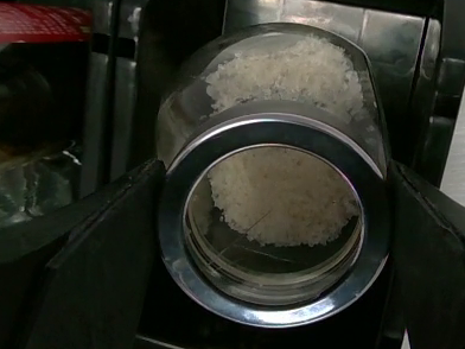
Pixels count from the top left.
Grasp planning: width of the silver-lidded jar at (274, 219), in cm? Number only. 6.0
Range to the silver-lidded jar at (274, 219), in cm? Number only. 14.2
